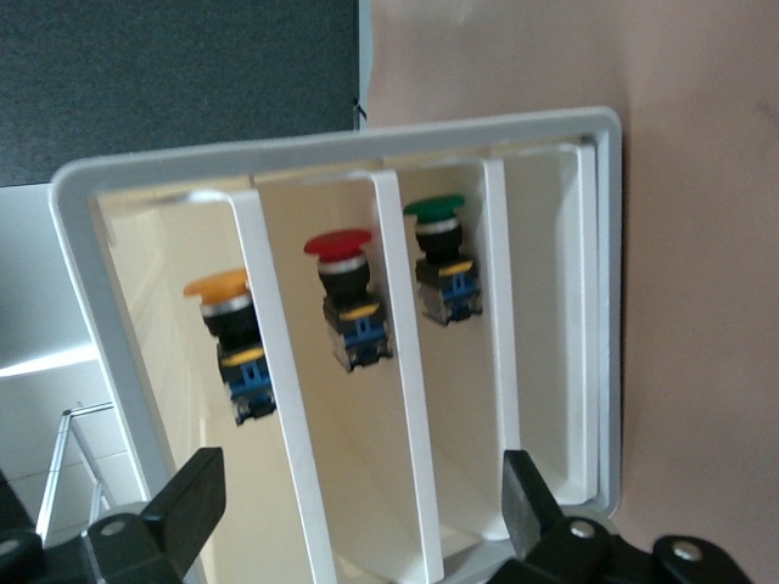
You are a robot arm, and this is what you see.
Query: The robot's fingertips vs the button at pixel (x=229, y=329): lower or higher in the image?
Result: Lower.
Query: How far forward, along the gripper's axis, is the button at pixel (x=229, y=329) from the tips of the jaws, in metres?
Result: 0.080 metres.
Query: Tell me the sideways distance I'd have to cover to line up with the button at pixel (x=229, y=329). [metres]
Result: 0.074 metres to the left.
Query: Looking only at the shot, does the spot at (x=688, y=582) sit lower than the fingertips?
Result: Yes.
